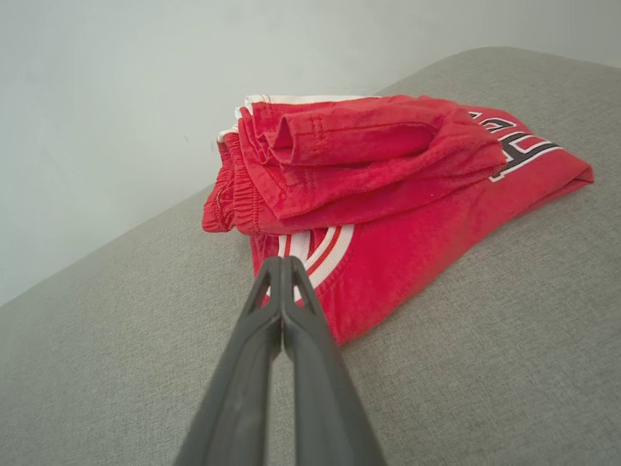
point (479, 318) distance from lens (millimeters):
169
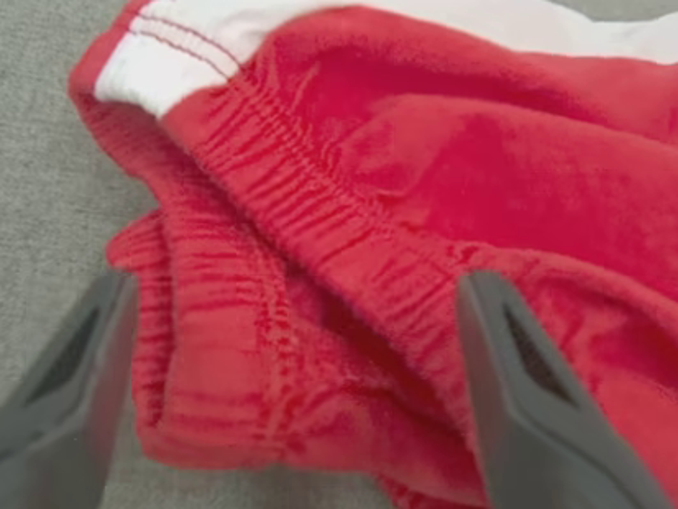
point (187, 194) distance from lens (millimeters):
131
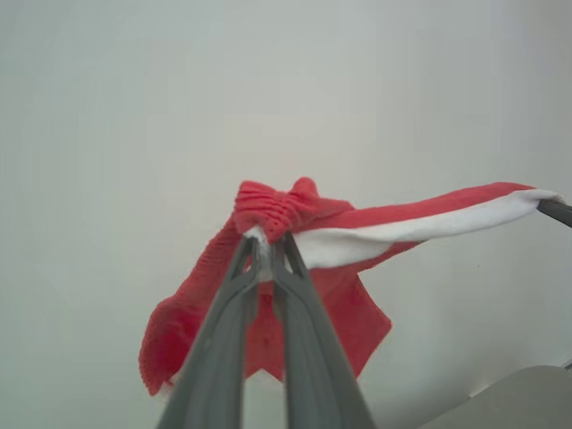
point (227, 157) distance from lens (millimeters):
374
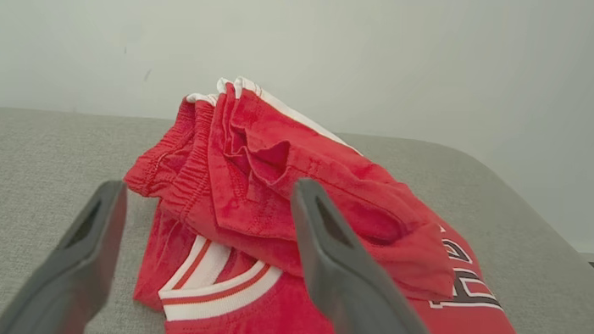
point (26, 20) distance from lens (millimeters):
524
